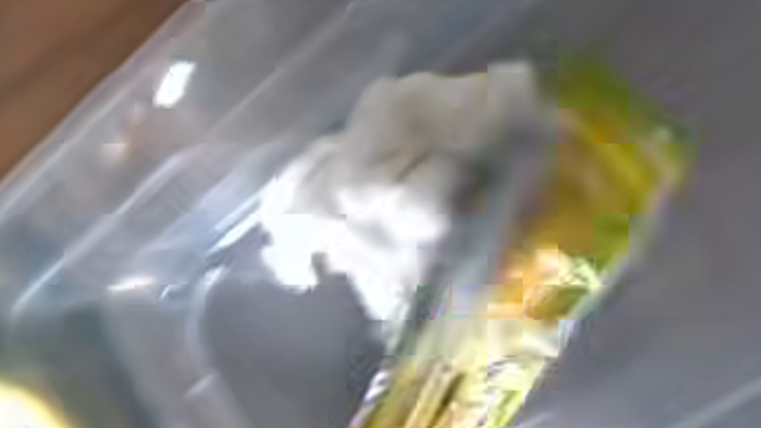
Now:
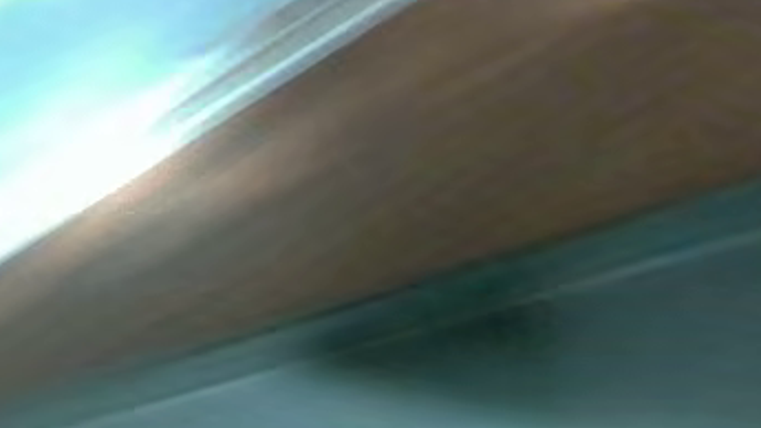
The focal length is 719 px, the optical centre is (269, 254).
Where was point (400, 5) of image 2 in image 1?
out of view
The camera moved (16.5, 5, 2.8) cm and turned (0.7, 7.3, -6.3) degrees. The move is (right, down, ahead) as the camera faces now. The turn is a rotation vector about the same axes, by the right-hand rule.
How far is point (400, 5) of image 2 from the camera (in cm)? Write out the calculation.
Same point in image 1: out of view, so can't triangulate
Estimated depth ≈ 13.7 cm
